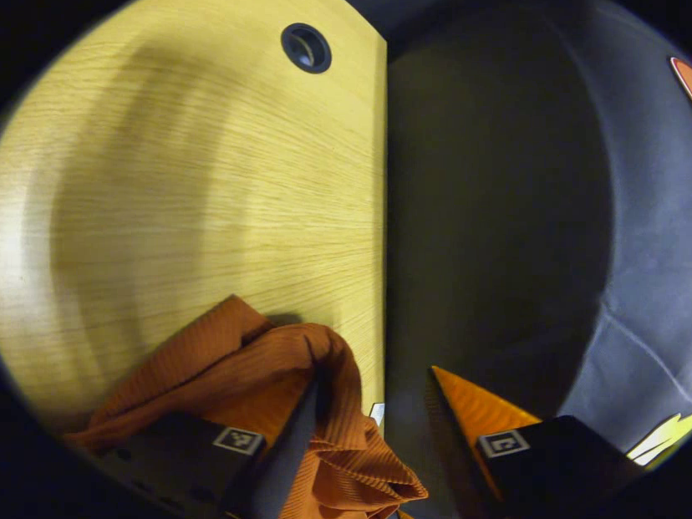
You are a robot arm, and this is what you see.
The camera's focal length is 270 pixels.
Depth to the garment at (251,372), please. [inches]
4 inches

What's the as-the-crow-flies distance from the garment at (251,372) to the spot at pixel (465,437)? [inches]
3 inches

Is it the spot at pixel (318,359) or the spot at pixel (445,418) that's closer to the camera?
the spot at pixel (445,418)

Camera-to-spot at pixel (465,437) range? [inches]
2 inches

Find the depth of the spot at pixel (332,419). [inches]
4 inches

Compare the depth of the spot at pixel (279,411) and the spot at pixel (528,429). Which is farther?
the spot at pixel (279,411)

